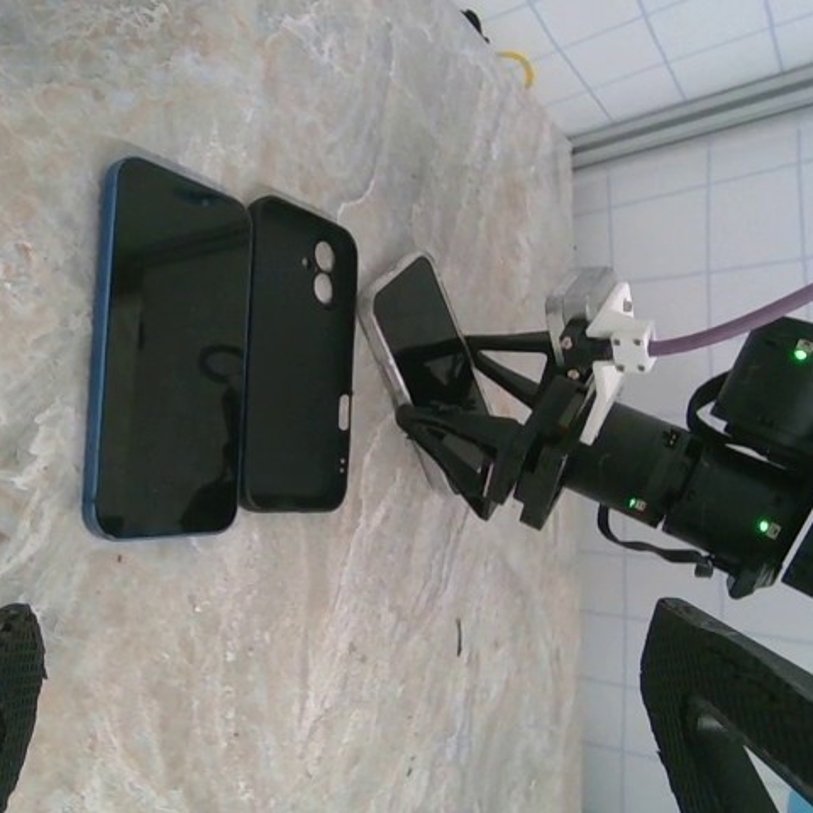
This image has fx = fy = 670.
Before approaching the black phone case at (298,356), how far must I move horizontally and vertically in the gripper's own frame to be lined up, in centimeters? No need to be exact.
2 centimeters left and 6 centimeters down

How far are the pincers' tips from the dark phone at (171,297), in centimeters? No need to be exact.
20 centimeters

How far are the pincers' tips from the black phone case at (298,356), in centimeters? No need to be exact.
24 centimeters

